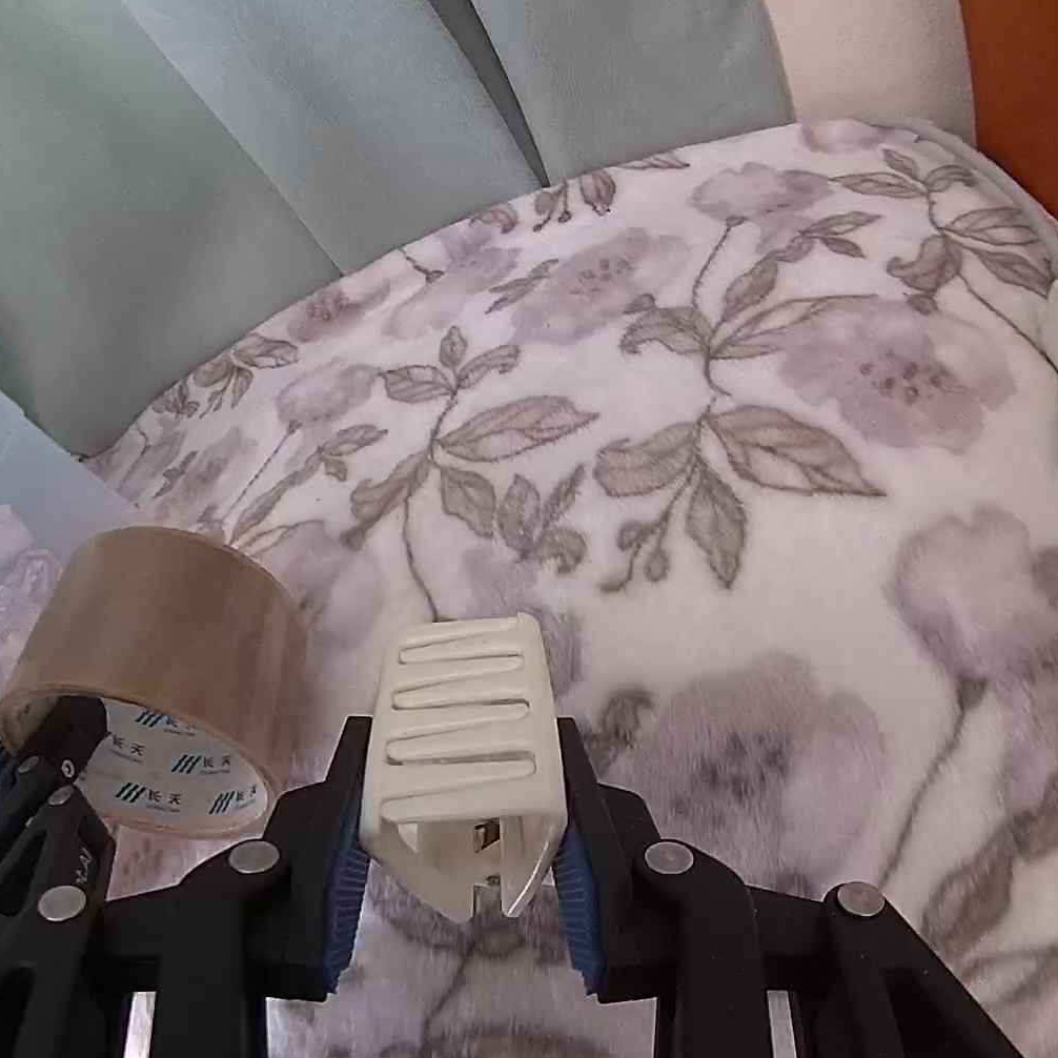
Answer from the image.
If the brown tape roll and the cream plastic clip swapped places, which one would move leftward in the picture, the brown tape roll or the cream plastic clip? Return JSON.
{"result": "the cream plastic clip"}
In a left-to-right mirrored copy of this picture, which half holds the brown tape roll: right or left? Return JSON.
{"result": "right"}
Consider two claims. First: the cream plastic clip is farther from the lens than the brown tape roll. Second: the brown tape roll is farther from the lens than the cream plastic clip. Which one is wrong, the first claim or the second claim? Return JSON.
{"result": "the first claim"}
